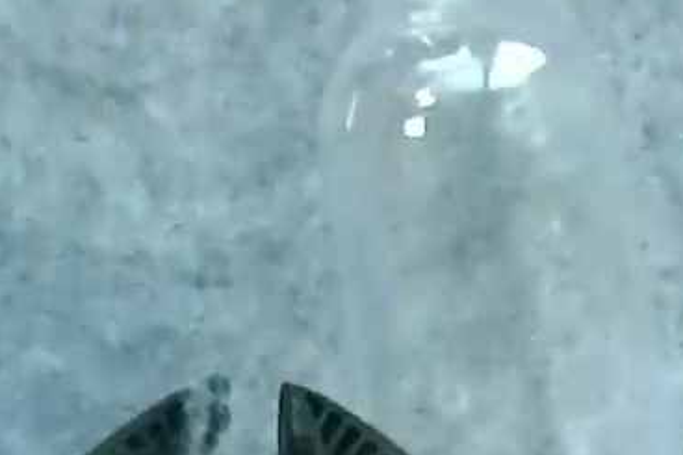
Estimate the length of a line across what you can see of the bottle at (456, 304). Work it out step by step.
Physical size ≈ 5.3 cm
Opposite edges: (344, 318), (653, 282)
Size in pixels = √((653 − 344)² + (318 − 282)²) = 311 px
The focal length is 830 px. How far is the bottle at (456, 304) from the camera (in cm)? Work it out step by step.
Distance = focal length × physical size ÷ size in pixels = 830 × 5.3 ÷ 311 = 14.1 cm
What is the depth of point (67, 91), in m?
0.133
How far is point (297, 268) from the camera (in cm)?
13.5
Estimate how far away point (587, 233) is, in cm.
14.2
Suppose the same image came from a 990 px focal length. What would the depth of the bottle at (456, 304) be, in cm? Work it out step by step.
Distance = focal length × physical size ÷ size in pixels = 990 × 5.3 ÷ 311 = 16.9 cm
